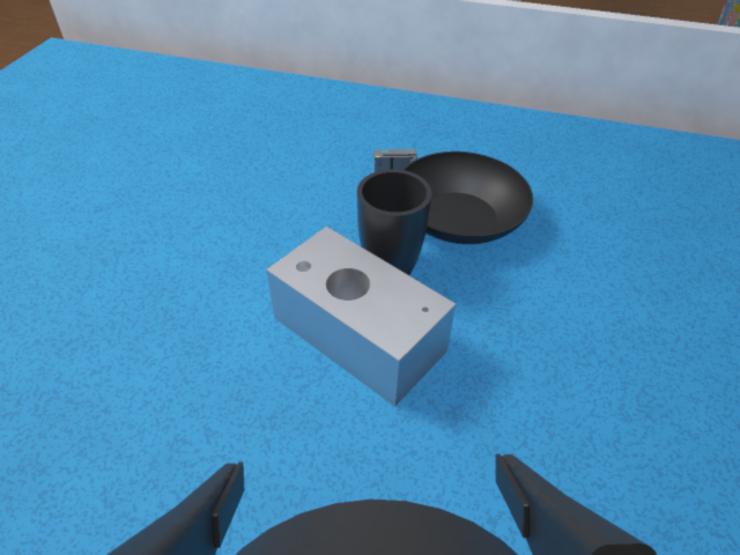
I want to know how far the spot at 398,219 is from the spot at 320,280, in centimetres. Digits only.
8.9

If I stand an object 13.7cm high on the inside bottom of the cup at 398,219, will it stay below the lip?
no

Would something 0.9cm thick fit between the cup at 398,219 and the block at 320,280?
yes

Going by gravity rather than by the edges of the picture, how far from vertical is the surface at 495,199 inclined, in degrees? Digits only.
56

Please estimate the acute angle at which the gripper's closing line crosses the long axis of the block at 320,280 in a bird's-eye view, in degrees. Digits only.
42

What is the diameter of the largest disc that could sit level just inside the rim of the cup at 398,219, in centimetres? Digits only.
6.1

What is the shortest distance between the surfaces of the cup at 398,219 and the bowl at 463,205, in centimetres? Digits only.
0.9

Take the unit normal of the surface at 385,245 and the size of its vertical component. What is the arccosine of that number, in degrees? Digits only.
87

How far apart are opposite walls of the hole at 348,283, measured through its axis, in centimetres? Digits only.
3.9

